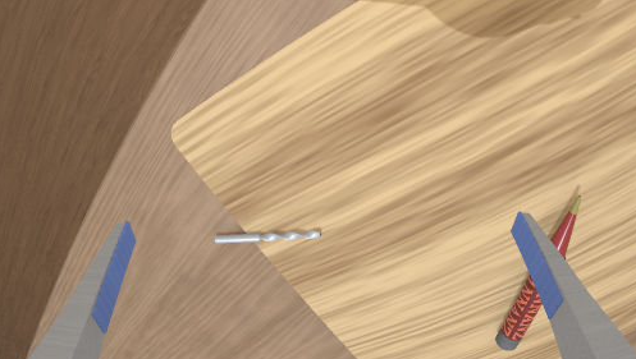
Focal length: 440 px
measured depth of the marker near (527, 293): 26.4 cm.
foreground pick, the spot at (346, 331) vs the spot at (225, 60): The spot at (225, 60).
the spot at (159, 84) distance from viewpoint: 23.7 cm.
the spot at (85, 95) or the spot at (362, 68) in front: The spot at (362, 68).
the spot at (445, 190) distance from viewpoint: 24.9 cm.
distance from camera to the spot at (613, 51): 19.5 cm.
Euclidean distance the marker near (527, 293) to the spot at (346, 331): 13.5 cm.
